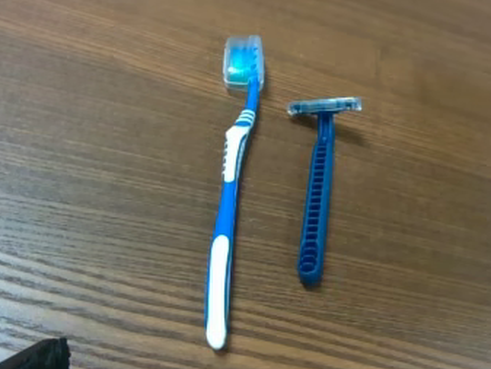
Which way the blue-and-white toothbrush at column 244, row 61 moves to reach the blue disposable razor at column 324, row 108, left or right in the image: right.
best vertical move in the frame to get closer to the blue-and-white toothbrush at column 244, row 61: up
